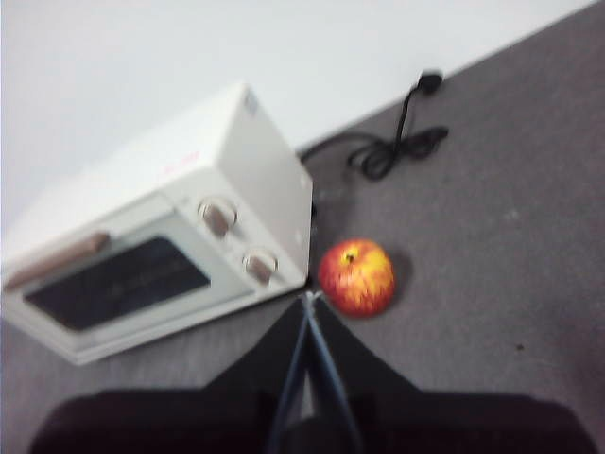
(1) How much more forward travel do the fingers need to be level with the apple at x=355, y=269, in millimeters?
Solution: Approximately 244 millimeters
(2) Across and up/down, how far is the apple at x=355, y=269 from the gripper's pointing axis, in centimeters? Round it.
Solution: 4 centimeters right, 11 centimeters down
